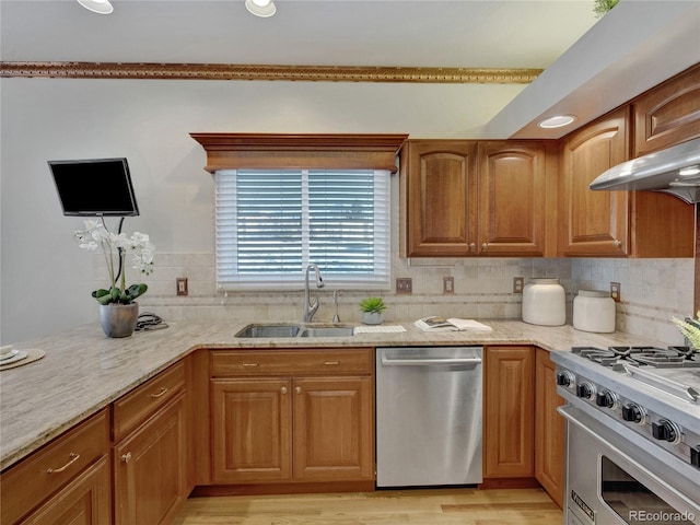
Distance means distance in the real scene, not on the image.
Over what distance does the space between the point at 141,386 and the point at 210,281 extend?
124 centimetres

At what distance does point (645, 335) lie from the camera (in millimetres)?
1973

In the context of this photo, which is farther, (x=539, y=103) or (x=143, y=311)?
(x=143, y=311)

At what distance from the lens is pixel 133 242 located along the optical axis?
2.04 m

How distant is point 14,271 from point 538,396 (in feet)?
11.8

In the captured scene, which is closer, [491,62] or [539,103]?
[539,103]

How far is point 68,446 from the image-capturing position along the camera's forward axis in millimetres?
1033

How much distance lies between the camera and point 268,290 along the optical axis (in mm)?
2598

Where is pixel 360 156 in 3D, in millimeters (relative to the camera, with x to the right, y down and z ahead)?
(69, -704, 2322)

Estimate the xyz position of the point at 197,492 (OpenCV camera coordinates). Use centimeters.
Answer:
(-90, 136, 205)

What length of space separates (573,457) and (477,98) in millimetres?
2365

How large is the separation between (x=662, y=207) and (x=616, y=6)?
0.96m

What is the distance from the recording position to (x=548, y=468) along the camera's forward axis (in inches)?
74.7

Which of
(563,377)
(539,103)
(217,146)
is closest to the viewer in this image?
(563,377)

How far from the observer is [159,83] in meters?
2.55

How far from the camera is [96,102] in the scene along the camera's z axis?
2539mm

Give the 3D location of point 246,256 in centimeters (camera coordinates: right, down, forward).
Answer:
(-77, -5, 260)

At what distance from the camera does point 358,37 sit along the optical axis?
2.21 metres

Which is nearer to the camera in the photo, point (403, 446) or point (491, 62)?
point (403, 446)

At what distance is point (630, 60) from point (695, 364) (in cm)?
122

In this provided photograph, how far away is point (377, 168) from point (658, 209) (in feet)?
4.99

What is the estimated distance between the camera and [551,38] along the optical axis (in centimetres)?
222

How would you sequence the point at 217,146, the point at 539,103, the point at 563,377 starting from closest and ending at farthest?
1. the point at 563,377
2. the point at 539,103
3. the point at 217,146
